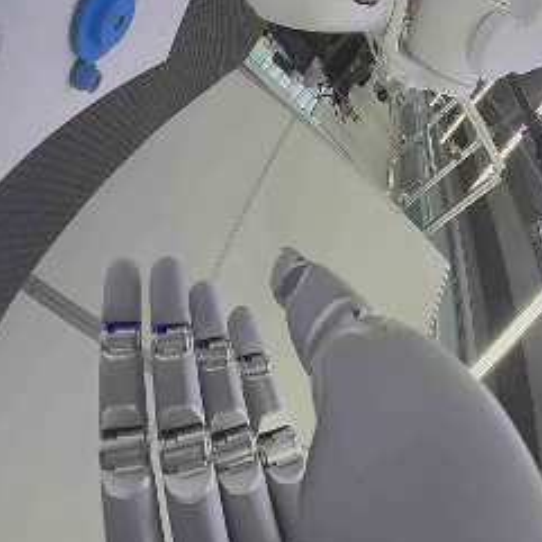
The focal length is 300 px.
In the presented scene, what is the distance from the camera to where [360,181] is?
1.371 meters

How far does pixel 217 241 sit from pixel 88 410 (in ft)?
2.180

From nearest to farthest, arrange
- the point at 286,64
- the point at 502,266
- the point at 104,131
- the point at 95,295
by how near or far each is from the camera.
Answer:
the point at 104,131 < the point at 95,295 < the point at 286,64 < the point at 502,266

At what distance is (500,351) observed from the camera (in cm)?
143.6

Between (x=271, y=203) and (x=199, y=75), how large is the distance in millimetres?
783

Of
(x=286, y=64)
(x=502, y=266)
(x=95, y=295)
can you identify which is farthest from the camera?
(x=502, y=266)

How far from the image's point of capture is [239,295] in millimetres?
1177

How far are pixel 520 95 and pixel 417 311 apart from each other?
3.198ft

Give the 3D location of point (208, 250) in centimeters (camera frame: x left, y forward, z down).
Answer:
(23.9, 118.1, -6.6)

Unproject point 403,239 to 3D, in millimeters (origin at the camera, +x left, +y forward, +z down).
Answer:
(-624, 1389, -142)

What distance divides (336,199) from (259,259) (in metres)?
0.407

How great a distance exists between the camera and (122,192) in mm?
1123

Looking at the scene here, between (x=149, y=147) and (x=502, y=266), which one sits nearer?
(x=149, y=147)

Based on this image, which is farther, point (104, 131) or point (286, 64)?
point (286, 64)

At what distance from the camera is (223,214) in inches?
48.01

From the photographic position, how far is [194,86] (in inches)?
20.55

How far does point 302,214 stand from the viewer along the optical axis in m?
1.298

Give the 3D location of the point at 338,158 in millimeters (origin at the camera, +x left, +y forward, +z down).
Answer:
(-286, 1358, -415)

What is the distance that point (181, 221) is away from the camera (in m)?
1.171

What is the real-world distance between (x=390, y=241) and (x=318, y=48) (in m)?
1.078

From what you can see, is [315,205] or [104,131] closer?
[104,131]

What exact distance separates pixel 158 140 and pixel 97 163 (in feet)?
3.050

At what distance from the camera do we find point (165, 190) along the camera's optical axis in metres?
1.171
